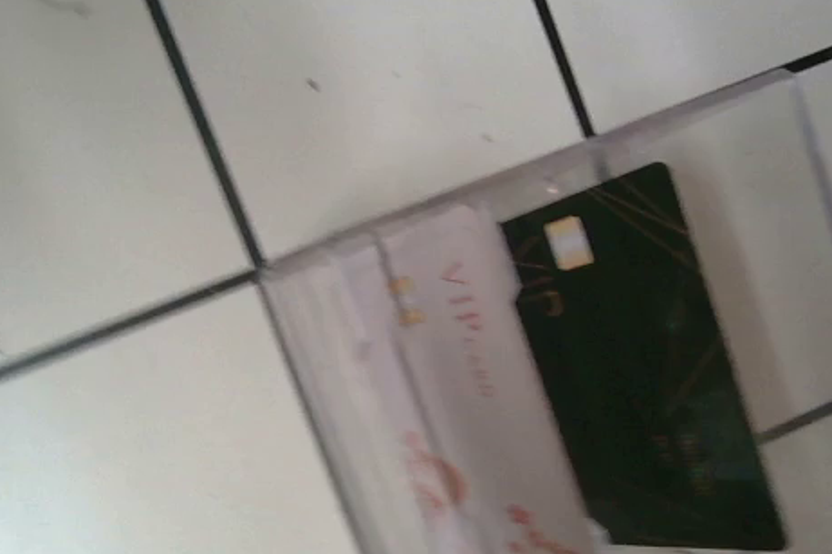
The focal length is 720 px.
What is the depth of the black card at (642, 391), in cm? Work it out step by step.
Real size ≈ 8.6 cm
Edge pixels: (579, 191), (691, 548)
Size in pixels = √((691 - 579)² + (548 - 191)²) = 374 px
Distance from the camera = focal length · real size / size in pixels = 720 · 8.6 / 374 = 16.6 cm
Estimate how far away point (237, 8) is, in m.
0.188
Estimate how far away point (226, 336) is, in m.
0.191
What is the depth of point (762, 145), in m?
0.210
